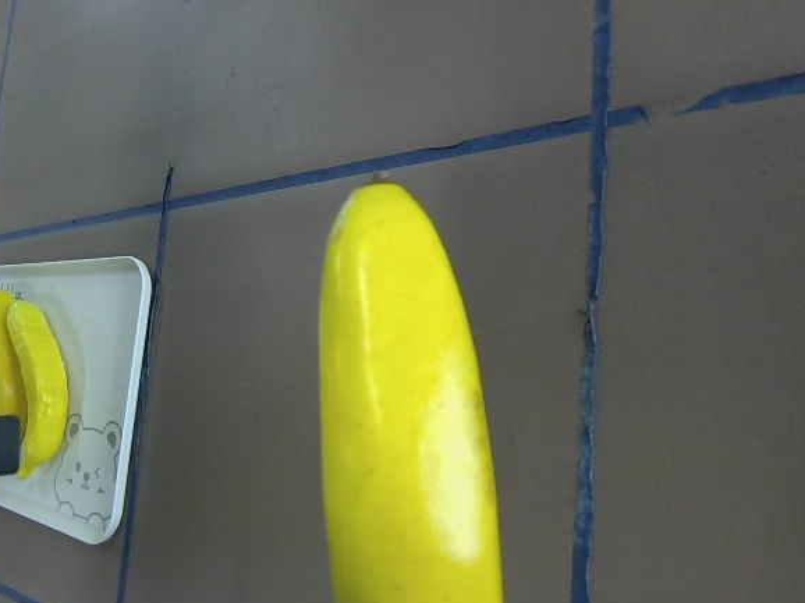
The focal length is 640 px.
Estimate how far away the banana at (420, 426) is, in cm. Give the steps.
Physical span ≈ 3.3 cm
Edge pixels: (321, 434), (485, 421)
Apparent span = √((485 − 321)² + (434 − 421)²) = 165 px
Depth = focal length × physical span / apparent span = 640 × 3.3 / 165 = 12.8 cm
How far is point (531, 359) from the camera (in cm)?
37.0
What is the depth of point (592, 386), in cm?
34.8
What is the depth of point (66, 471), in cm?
64.4
